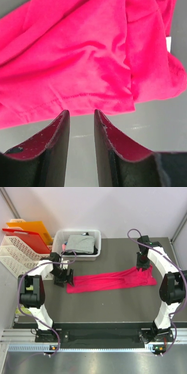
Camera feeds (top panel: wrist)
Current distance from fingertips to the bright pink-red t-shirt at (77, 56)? ~8 centimeters
